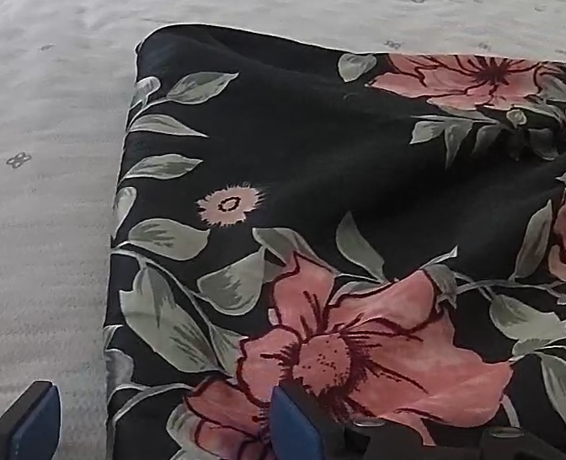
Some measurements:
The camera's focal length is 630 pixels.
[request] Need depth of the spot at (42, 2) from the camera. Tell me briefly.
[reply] That's 499 millimetres.
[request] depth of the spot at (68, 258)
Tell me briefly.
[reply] Roughly 222 millimetres from the viewpoint.
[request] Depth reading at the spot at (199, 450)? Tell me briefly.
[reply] 142 millimetres from the camera.
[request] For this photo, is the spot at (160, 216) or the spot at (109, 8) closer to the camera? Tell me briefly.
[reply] The closer one is the spot at (160, 216).
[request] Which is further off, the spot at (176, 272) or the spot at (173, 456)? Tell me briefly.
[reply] The spot at (176, 272) is further away.
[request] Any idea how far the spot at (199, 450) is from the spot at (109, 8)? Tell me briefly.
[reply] It comes to 439 millimetres.
